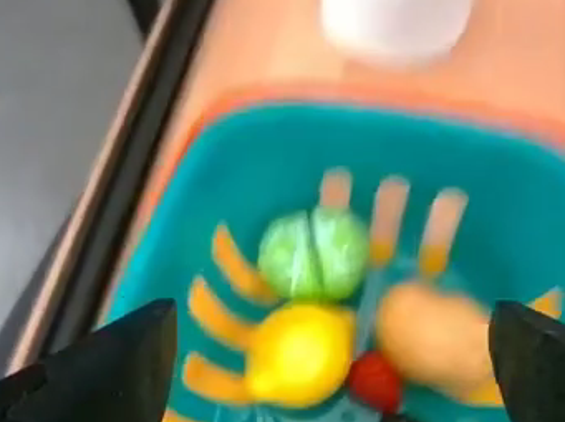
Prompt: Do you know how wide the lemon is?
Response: 4.3 cm.

